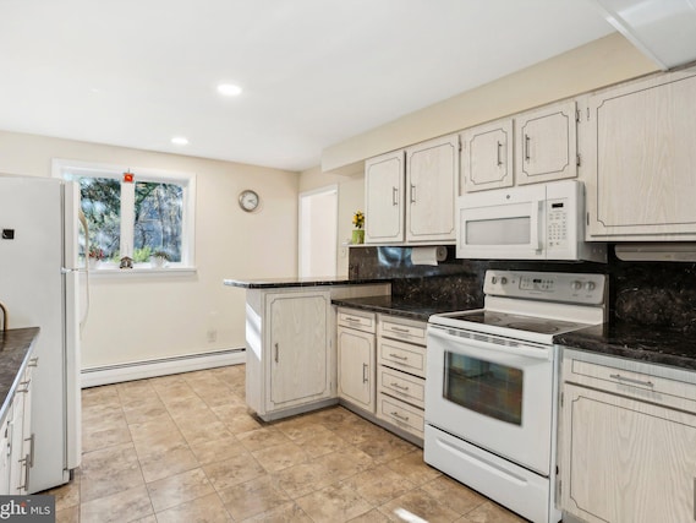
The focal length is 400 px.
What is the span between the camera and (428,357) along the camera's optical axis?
7.80 ft

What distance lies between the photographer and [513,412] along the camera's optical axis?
1.94m

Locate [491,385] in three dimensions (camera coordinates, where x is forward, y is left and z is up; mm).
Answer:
(2045, -746, -643)

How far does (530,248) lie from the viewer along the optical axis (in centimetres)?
216

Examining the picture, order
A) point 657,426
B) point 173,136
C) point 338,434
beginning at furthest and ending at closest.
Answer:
1. point 173,136
2. point 338,434
3. point 657,426

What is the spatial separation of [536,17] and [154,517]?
300cm

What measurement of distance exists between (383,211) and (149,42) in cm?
192

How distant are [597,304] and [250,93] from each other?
2.56 metres

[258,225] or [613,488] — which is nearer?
[613,488]

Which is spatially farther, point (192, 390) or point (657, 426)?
point (192, 390)

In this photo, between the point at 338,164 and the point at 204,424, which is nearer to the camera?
the point at 204,424

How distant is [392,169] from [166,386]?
117 inches

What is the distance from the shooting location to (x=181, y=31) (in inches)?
80.1

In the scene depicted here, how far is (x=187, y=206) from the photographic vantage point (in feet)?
14.9

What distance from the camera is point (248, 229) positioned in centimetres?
491

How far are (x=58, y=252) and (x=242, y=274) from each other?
273 centimetres

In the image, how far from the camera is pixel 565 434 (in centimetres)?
176

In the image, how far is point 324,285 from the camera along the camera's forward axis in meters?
3.26

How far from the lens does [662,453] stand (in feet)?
4.81

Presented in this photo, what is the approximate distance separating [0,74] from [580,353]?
3.60 meters

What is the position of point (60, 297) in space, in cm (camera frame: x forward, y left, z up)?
(217, 153, -19)

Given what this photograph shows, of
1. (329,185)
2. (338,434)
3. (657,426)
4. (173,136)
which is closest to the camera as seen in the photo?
(657,426)

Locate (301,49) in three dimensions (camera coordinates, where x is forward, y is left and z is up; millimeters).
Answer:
(2194, 253, 1161)
